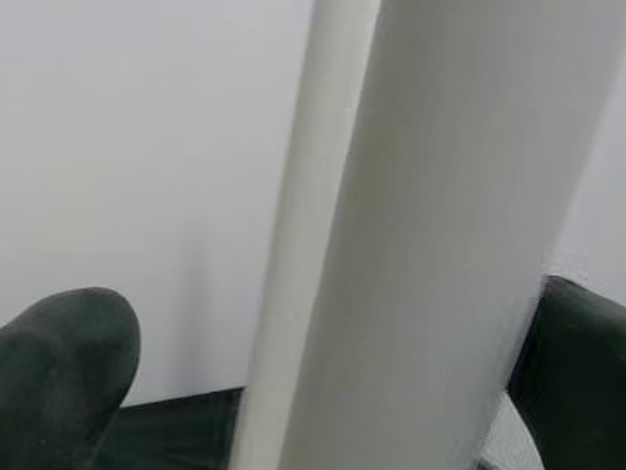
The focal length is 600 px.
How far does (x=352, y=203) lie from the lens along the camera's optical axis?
0.078 m

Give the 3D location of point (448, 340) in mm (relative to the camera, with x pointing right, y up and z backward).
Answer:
(17, -13, -76)

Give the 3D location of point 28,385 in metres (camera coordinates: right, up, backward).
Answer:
(-0.031, -0.016, -0.063)

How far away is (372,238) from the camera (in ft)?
0.247

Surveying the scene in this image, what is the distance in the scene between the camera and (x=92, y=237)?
18.37 inches

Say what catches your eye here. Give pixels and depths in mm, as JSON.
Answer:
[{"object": "leg", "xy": [449, 290], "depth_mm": 74}]

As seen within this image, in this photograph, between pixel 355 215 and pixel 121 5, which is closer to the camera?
pixel 355 215

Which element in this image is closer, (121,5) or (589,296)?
(589,296)

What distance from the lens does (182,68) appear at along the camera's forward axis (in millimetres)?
476

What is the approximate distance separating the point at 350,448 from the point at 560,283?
0.037 meters

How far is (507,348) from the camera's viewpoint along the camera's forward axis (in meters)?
0.081

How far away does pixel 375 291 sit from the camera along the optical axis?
76 mm

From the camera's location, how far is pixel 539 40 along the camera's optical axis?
67 mm

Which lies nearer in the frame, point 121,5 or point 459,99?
point 459,99

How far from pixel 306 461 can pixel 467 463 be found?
0.075ft

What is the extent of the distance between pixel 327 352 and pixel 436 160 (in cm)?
2.9

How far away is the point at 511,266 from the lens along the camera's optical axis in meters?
0.076
